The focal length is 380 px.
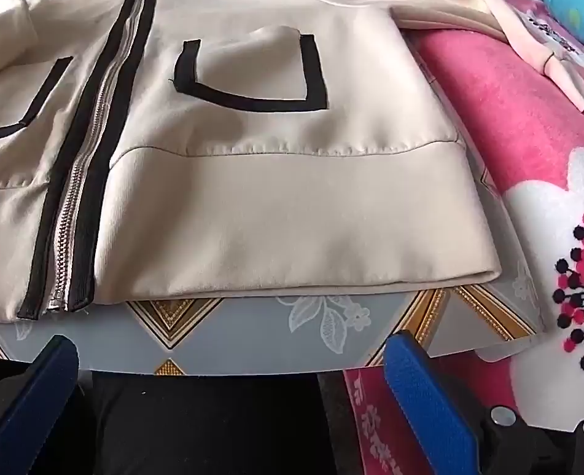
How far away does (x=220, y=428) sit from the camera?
20.8 centimetres

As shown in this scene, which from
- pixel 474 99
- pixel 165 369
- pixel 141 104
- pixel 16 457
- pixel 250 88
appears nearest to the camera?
pixel 16 457

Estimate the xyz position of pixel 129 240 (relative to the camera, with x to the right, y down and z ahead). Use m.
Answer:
(-0.079, 0.002, 0.172)

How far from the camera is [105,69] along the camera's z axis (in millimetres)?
267

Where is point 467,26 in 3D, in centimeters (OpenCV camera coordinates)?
(21.7, -24.0, 35.9)

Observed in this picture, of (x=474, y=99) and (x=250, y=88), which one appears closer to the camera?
(x=250, y=88)

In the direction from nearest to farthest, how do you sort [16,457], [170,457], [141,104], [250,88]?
[16,457] → [170,457] → [141,104] → [250,88]

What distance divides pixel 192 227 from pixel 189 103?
92 mm

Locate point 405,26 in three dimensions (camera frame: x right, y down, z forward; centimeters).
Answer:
(13.0, -22.1, 34.6)

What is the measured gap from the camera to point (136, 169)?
18.8cm

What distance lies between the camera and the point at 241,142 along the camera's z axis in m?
0.226

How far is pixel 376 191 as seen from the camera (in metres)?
0.214

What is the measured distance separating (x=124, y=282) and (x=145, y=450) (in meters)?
0.119

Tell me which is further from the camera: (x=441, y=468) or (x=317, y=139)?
(x=317, y=139)

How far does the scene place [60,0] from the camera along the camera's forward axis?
373mm

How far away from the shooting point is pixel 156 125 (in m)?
0.206

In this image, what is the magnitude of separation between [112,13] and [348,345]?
432 mm

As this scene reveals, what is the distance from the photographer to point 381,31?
29.3 centimetres

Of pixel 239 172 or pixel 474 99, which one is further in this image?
pixel 474 99

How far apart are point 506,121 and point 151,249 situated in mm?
299

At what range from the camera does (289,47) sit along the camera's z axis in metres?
0.310

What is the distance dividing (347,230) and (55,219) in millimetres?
158

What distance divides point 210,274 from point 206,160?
0.074 meters
